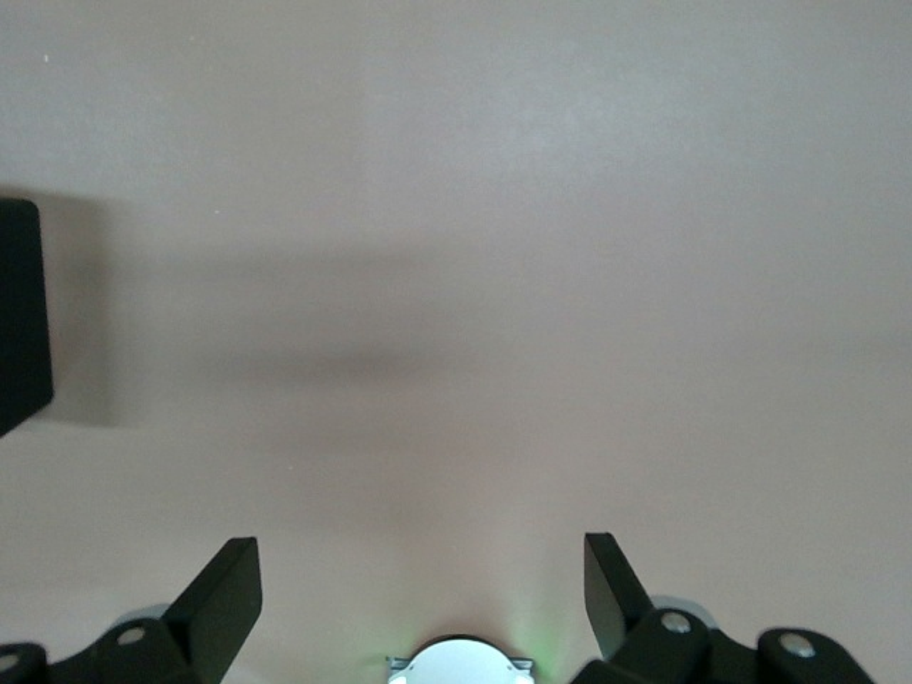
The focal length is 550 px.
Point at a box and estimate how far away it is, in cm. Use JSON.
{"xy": [22, 307], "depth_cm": 53.5}
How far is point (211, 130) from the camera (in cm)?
52.5
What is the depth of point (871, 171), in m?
0.527
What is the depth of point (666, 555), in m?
0.656
